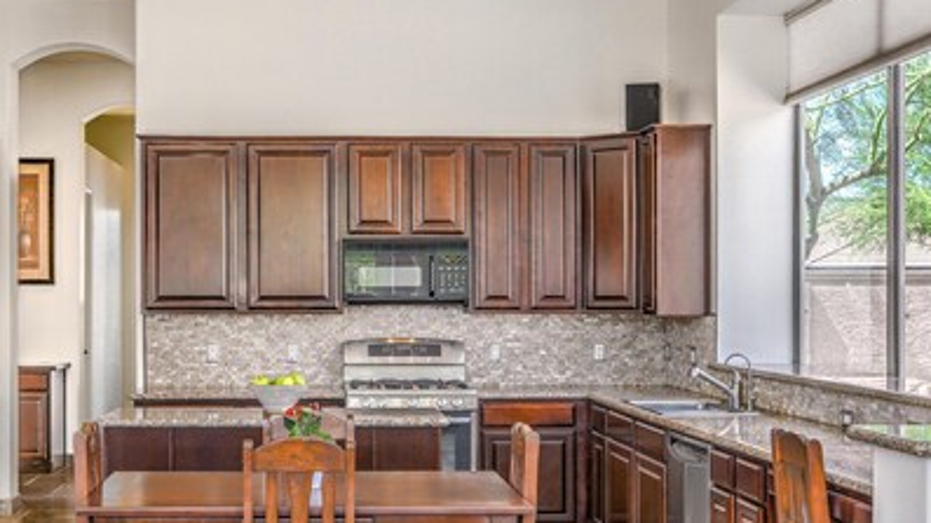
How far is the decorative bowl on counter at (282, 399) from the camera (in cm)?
694.5
